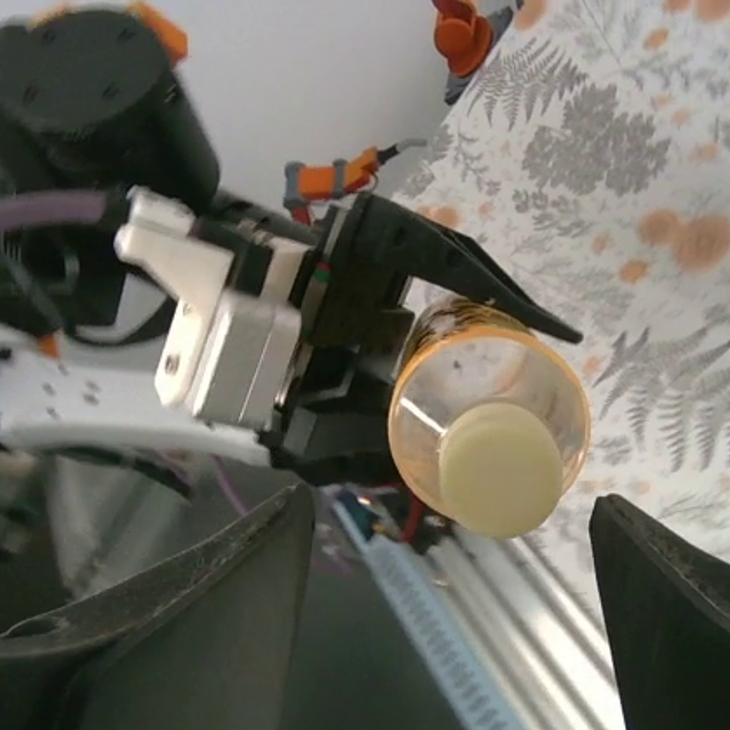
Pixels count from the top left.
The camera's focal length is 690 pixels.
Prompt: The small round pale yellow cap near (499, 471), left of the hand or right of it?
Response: right

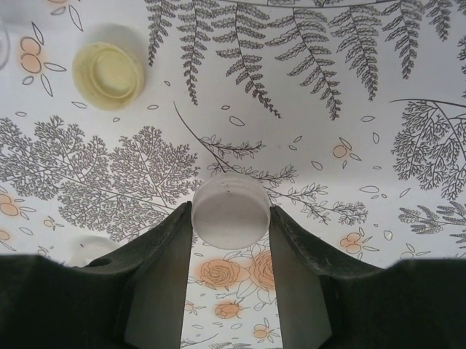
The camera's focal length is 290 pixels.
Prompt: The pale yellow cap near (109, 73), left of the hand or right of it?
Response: left

